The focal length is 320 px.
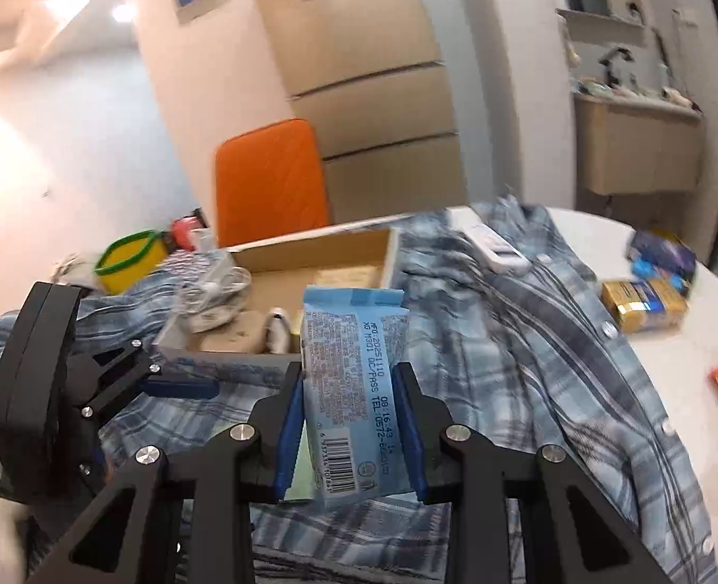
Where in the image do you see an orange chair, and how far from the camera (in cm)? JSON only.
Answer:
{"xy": [271, 180], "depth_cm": 67.7}

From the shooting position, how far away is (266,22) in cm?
74.5

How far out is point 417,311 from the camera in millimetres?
301

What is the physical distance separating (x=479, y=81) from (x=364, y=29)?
0.74 metres

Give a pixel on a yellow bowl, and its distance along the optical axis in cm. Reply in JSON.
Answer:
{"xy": [132, 259], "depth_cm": 43.4}

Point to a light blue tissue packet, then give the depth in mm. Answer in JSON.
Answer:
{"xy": [352, 380], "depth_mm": 100}

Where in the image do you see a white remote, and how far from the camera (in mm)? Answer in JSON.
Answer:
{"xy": [494, 248], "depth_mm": 300}

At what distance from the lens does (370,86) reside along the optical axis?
34.52 inches

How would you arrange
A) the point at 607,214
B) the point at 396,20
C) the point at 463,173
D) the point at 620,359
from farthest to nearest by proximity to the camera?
the point at 607,214
the point at 463,173
the point at 396,20
the point at 620,359

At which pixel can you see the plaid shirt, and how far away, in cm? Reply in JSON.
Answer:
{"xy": [533, 354], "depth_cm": 21.0}

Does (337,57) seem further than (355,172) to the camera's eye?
No

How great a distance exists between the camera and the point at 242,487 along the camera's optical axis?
0.06 metres

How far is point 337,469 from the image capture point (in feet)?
0.31

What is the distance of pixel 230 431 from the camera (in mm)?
74

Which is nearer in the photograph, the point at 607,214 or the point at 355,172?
the point at 355,172

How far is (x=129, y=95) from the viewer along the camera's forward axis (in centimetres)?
215.7

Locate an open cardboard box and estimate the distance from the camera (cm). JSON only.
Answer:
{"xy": [318, 259], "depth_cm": 40.2}

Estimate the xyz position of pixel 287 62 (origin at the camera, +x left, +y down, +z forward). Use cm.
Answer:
(22.7, -74.8, 83.9)

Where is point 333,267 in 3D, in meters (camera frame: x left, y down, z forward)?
(0.032, -0.030, 0.398)

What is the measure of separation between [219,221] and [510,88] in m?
1.07

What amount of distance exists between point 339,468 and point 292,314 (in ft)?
0.86

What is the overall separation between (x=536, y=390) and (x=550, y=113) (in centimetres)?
115.1

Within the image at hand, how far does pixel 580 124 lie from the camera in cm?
93.1
